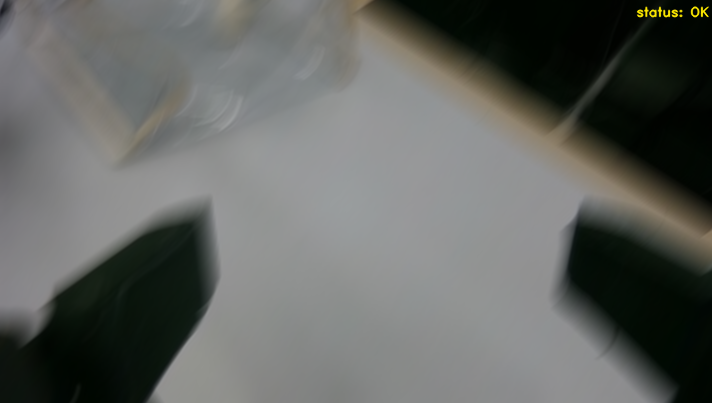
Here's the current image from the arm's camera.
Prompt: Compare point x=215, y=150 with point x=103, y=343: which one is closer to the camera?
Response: point x=103, y=343

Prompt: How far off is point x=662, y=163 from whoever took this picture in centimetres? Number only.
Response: 86.5

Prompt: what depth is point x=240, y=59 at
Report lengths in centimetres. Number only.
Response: 39.9

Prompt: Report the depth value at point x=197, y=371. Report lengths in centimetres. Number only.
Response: 20.4

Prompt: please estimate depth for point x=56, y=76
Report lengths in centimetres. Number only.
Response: 33.5

